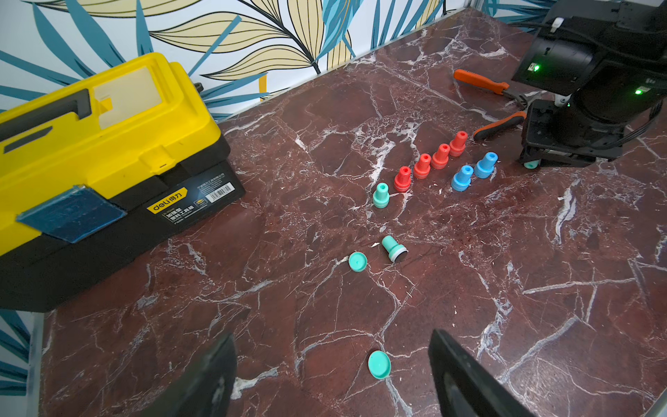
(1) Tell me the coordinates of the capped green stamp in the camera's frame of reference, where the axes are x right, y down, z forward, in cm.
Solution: [7.5, -1.7, 36.5]
